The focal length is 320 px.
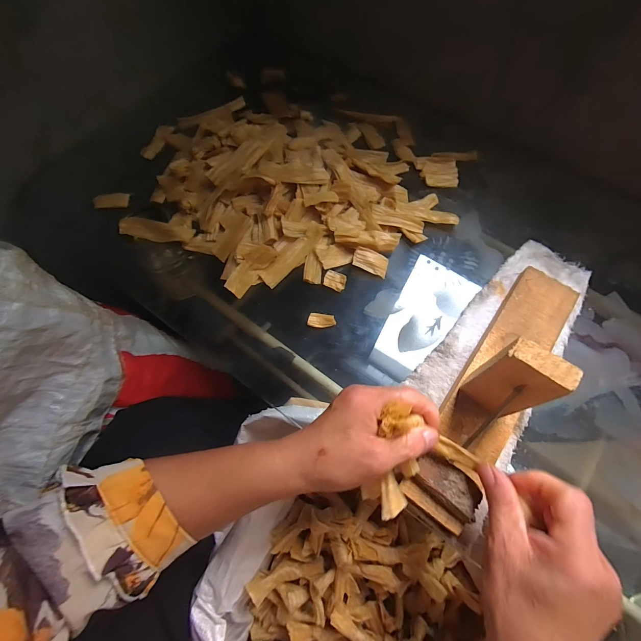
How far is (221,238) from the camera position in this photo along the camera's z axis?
39.3 centimetres

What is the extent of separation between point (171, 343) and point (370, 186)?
37.8 cm

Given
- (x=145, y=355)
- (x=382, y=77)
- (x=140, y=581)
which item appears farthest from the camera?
(x=382, y=77)

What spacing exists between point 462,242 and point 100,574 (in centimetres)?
46.1

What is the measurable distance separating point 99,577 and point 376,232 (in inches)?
15.28

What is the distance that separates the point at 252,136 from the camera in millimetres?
434

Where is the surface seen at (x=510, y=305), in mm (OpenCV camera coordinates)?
(200, -16, 340)

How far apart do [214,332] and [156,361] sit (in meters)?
0.205

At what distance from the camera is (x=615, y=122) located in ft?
1.221

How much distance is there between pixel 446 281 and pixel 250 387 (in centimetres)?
44.0

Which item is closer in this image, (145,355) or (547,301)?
(547,301)

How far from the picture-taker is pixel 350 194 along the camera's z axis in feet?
1.306

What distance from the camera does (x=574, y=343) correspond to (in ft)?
1.136

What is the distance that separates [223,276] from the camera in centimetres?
37.7

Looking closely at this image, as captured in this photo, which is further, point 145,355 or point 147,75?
point 147,75

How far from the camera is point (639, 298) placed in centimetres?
37.0

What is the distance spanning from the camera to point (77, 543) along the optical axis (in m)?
0.216

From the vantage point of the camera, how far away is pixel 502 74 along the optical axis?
416 mm

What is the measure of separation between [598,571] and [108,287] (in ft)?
2.301

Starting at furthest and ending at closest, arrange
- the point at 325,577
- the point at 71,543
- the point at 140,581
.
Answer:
the point at 325,577 > the point at 140,581 > the point at 71,543

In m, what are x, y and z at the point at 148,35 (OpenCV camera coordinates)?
(-0.263, -0.435, 0.493)

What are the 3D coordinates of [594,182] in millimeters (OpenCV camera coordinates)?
(345, -173, 405)
